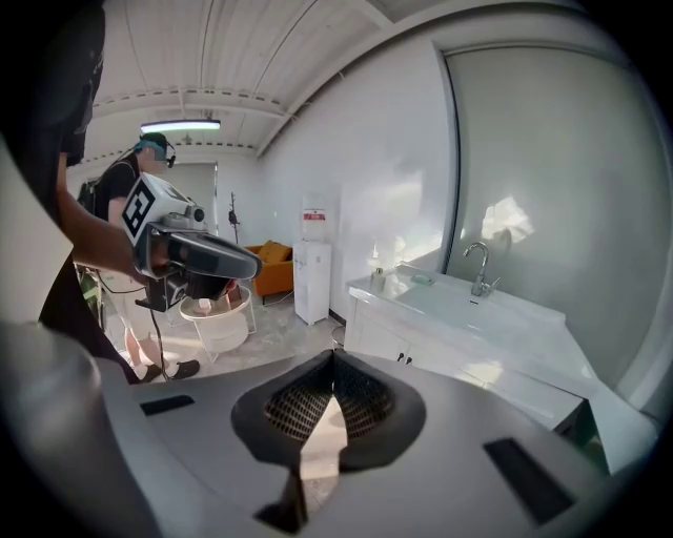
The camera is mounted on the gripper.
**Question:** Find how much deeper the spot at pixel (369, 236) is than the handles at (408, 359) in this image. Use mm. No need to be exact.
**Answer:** 669

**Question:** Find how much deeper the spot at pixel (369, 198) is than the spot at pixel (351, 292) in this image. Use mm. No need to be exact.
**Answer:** 454

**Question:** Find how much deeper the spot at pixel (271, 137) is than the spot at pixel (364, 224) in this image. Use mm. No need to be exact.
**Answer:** 1169

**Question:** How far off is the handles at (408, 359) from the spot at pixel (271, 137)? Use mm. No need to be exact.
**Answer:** 3796

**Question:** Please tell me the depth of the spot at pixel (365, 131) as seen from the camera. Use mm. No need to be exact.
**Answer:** 1044

